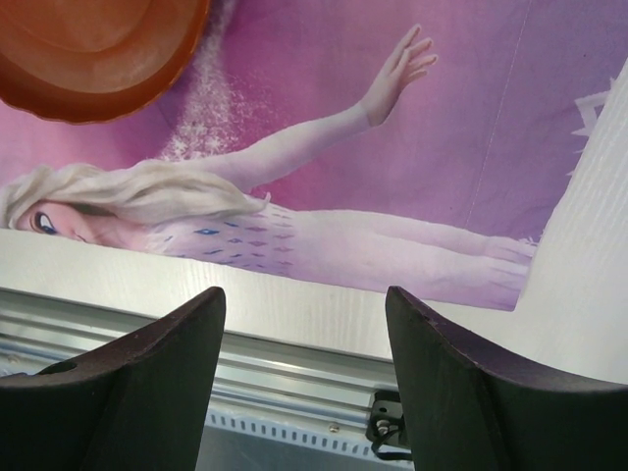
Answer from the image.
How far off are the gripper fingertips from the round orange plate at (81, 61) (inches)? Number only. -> 7.1
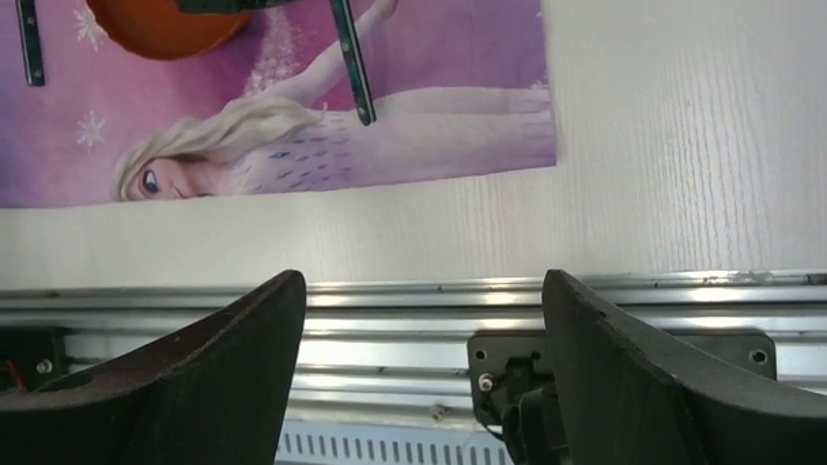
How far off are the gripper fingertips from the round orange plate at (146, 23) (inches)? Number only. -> 15.5
